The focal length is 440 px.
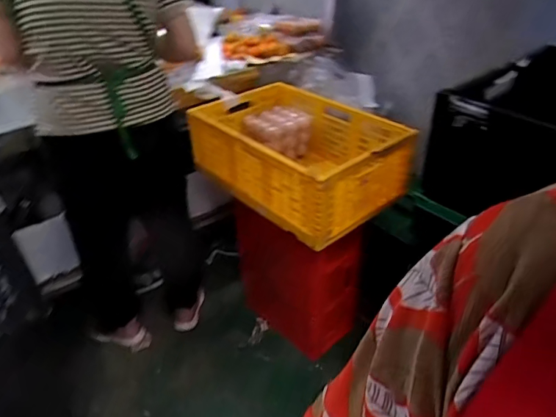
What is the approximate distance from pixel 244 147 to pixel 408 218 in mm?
705

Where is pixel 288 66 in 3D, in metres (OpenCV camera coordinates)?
(0.037, -0.512, 1.575)

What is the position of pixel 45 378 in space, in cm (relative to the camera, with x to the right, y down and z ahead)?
(-71.7, 52.5, 135.1)

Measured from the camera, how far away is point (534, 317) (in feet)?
0.57

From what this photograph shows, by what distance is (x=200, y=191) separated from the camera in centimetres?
160.1

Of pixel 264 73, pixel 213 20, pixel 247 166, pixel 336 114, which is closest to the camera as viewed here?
pixel 247 166

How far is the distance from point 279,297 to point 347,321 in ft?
0.84

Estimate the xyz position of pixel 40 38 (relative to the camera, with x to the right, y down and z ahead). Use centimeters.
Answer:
(-54.6, -39.0, 100.4)

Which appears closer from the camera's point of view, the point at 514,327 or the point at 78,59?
the point at 514,327

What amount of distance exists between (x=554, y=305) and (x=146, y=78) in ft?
3.69

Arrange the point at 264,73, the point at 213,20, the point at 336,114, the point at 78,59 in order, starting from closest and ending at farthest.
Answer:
1. the point at 78,59
2. the point at 336,114
3. the point at 264,73
4. the point at 213,20

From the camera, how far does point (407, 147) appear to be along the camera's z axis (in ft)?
3.91

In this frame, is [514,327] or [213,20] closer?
[514,327]

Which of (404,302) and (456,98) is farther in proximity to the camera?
(456,98)

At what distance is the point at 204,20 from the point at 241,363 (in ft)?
4.35

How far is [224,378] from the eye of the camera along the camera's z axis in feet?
4.93

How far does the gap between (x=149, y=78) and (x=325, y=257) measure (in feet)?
2.40

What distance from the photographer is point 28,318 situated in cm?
97.1

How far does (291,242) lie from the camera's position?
133.8 centimetres

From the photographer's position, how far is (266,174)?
3.949 ft

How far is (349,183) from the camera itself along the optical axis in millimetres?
1104

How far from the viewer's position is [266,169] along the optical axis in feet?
3.95

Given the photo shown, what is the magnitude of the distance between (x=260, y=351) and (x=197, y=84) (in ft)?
3.18
